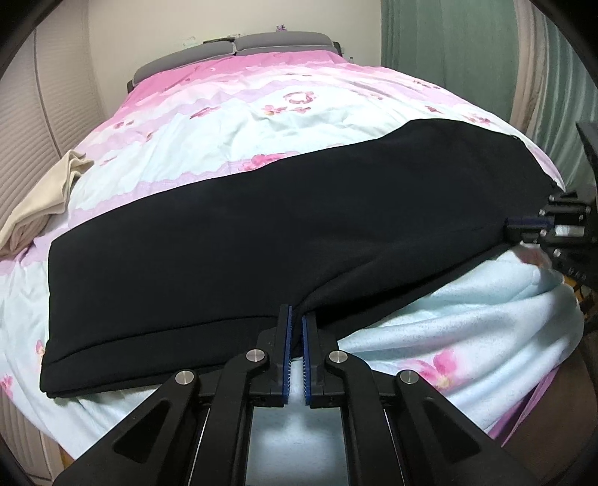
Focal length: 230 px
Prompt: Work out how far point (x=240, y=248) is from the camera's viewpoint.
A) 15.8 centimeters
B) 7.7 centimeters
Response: A)

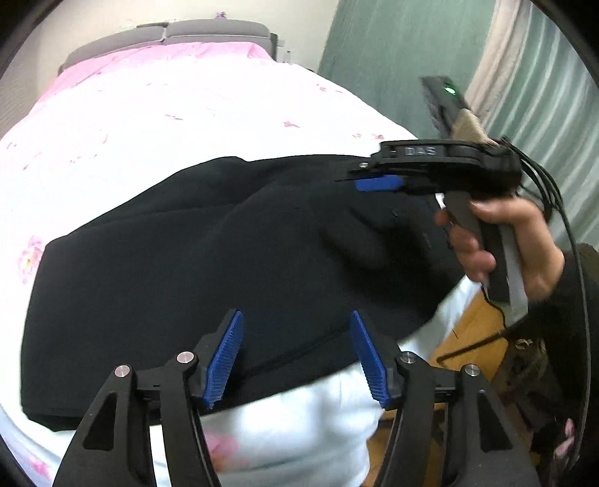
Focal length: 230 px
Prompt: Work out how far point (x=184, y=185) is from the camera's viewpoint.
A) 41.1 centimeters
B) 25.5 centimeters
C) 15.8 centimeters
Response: B)

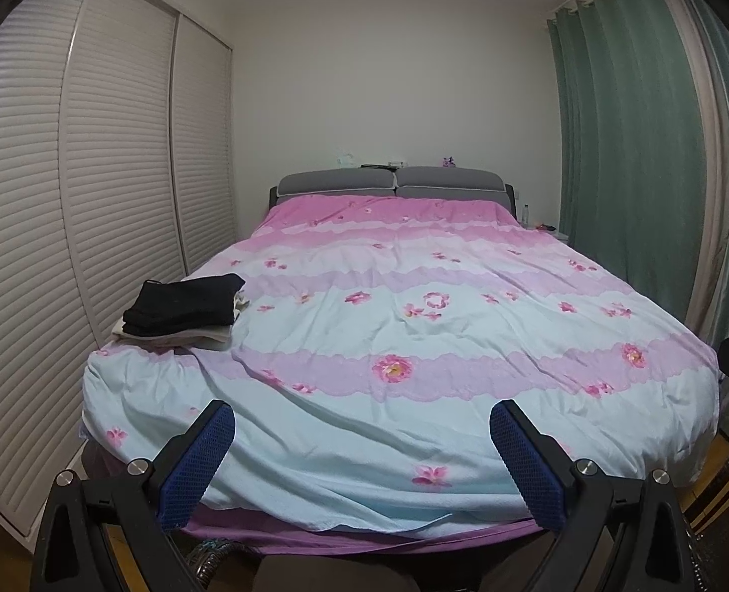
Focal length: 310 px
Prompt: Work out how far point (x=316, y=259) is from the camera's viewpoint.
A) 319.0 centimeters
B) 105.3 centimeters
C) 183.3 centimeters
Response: B)

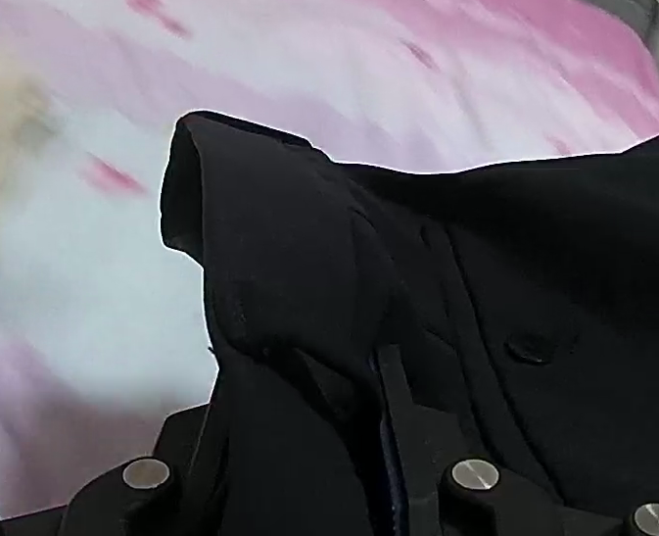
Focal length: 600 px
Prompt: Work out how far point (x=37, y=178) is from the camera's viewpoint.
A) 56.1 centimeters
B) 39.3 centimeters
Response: B)

